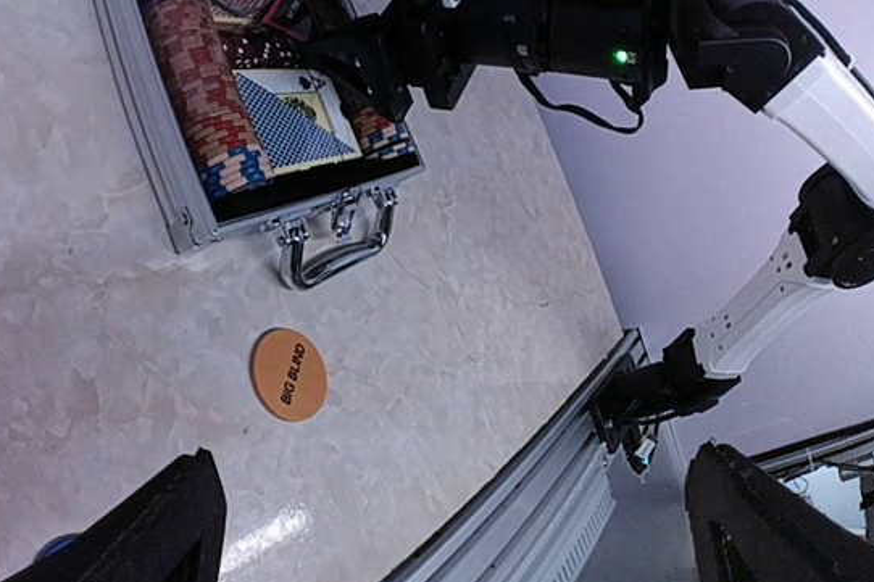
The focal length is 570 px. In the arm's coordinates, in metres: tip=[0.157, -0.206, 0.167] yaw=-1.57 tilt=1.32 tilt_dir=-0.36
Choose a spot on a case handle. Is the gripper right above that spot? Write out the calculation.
Case handle: at (300, 274)
Spot straight below the gripper: (100, 504)
Error right in the picture ≈ 0.076 m
Error up in the picture ≈ 0.142 m
Picture right, in the arm's axes = (cos(yaw), sin(yaw)) = (cos(-1.57), sin(-1.57)) = (0.001, -1.000)
Picture up, in the arm's axes = (-sin(yaw), cos(yaw)) = (1.000, 0.001)
Move = error right * picture right + error up * picture up = 0.076 * (0.001, -1.000) + 0.142 * (1.000, 0.001) = (0.142, -0.076) m
New position = tip + move = (0.157, -0.206) + (0.142, -0.076) = (0.299, -0.282) m
Distance to move = sqrt(0.142^2 + (-0.076)^2) = 0.161 m
Lined up (within 0.02 m)? 0.161 >= 0.02, so no
